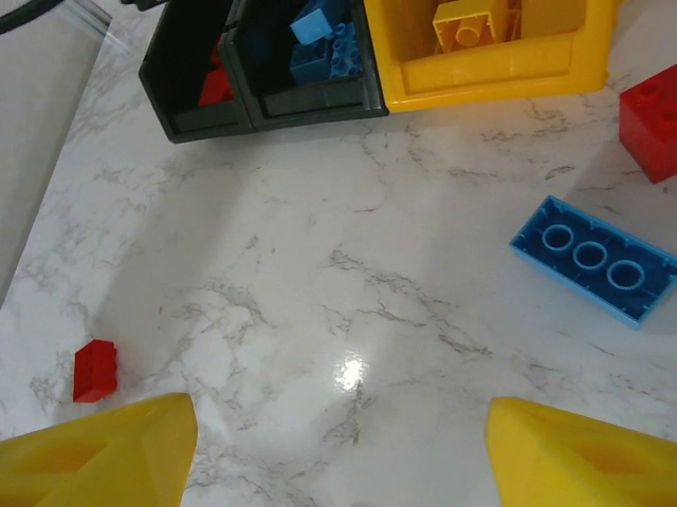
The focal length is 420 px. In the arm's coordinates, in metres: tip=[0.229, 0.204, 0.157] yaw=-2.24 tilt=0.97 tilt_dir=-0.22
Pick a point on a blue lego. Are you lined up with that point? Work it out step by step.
Blue lego: at (592, 259)
Where the gripper would land, going straight down: (498, 428)
Error right in the picture ~ 0.057 m
Error up in the picture ~ 0.070 m
Picture right, in the arm's axes = (cos(yaw), sin(yaw)) = (cos(-2.24), sin(-2.24)) = (-0.620, -0.784)
Picture up, in the arm's axes = (-sin(yaw), cos(yaw)) = (0.784, -0.620)
Move = error right * picture right + error up * picture up = 0.057 * (-0.620, -0.784) + 0.070 * (0.784, -0.620) = (0.020, -0.088) m
New position = tip + move = (0.229, 0.204) + (0.020, -0.088) = (0.249, 0.116) m
Length of the move = sqrt(0.020**2 + (-0.088)**2) = 0.090 m
Lined up (within 0.02 m)? 0.090 >= 0.02, so no
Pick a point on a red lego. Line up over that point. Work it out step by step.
Red lego: at (651, 116)
Where the gripper would land, going straight down: (498, 428)
Error right in the picture ~ 0.090 m
Error up in the picture ~ 0.121 m
Picture right, in the arm's axes = (cos(yaw), sin(yaw)) = (cos(-2.24), sin(-2.24)) = (-0.620, -0.784)
Picture up, in the arm's axes = (-sin(yaw), cos(yaw)) = (0.784, -0.620)
Move = error right * picture right + error up * picture up = 0.090 * (-0.620, -0.784) + 0.121 * (0.784, -0.620) = (0.039, -0.146) m
New position = tip + move = (0.229, 0.204) + (0.039, -0.146) = (0.268, 0.058) m
Length of the move = sqrt(0.039**2 + (-0.146)**2) = 0.151 m
Lined up already (within 0.02 m)? 0.151 >= 0.02, so no
